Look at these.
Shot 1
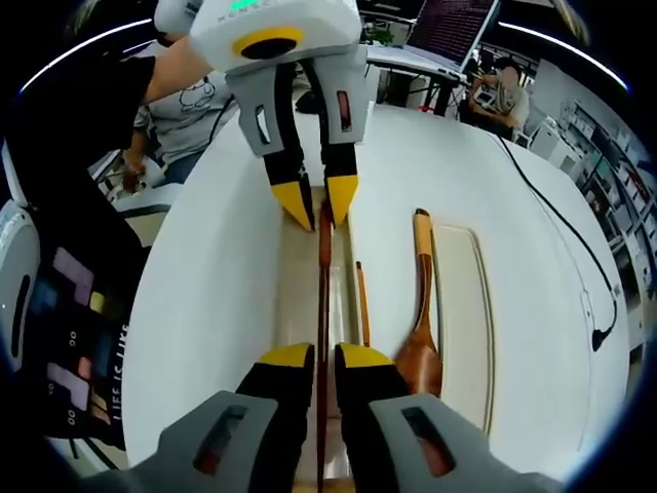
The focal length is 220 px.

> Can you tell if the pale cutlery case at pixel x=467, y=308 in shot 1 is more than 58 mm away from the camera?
yep
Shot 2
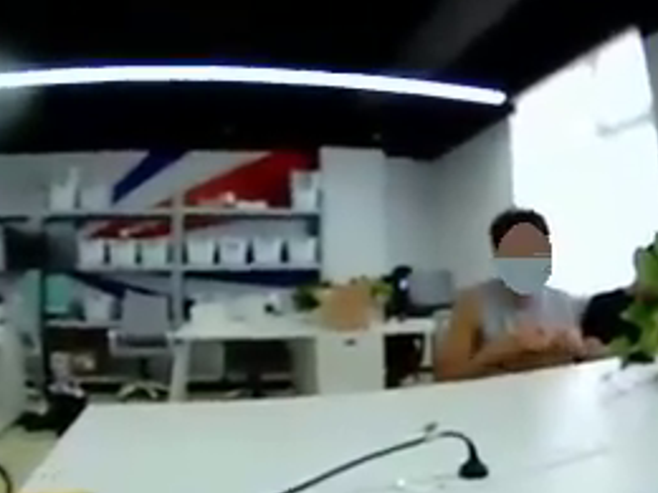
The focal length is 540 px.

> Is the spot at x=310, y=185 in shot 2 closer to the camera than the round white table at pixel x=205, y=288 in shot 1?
nope
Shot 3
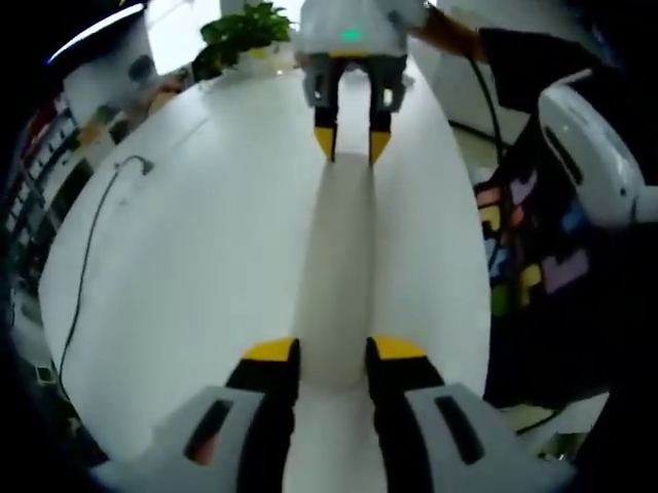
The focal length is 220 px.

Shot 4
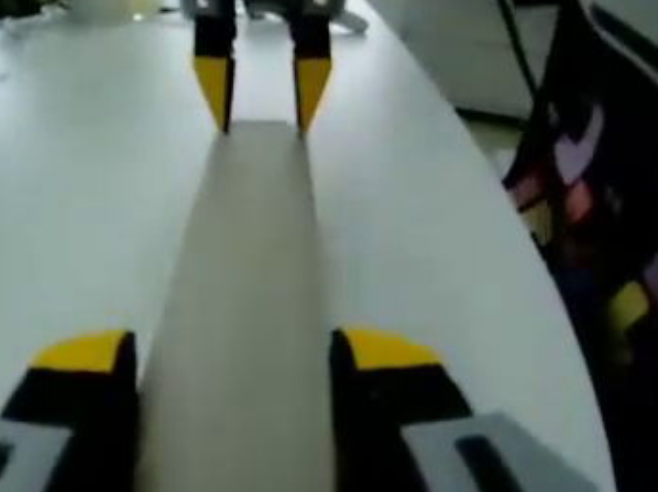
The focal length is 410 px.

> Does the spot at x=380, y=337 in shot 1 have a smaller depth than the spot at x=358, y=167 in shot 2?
yep
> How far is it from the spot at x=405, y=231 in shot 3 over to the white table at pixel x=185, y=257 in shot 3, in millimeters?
240 mm
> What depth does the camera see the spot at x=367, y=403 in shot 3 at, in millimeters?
130 mm
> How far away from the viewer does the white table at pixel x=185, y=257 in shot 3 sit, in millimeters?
197 mm
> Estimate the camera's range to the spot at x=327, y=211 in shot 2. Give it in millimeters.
5075 mm
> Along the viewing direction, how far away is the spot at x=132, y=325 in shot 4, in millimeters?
147 mm
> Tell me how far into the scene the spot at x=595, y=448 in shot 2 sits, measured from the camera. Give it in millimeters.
606 mm
